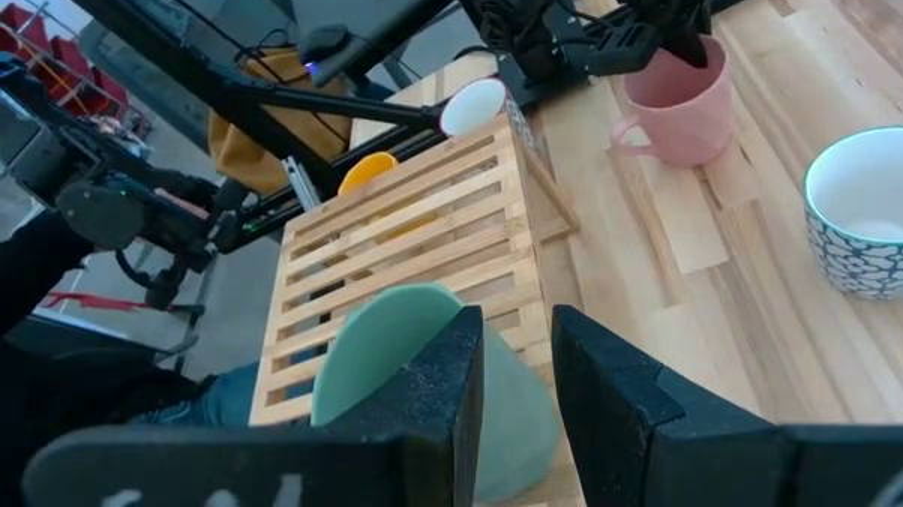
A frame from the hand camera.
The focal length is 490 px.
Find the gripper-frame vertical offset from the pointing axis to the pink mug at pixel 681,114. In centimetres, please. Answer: 0.9 up
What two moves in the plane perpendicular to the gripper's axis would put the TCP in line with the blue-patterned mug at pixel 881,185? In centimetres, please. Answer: 26.0 right, 2.4 down
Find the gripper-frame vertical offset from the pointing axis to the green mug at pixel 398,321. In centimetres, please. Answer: 6.0 down
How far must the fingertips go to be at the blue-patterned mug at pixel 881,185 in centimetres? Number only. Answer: 34.0
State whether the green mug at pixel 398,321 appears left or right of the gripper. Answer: left
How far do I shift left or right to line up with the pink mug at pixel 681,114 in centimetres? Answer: 16.7 right
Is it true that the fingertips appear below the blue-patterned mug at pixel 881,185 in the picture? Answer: yes
